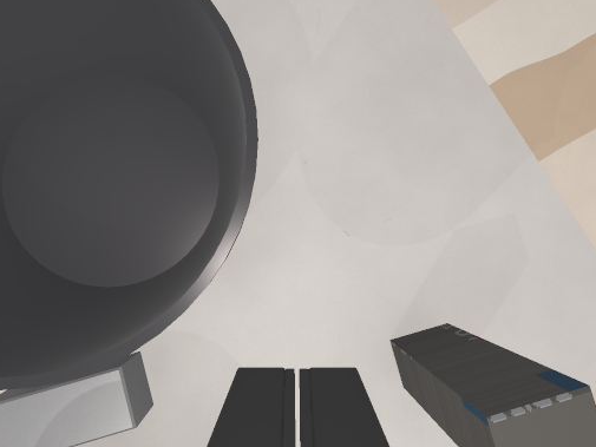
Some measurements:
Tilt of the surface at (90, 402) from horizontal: 0 degrees
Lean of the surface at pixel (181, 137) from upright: 90 degrees
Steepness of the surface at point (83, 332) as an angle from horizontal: 75 degrees
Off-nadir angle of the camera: 5 degrees
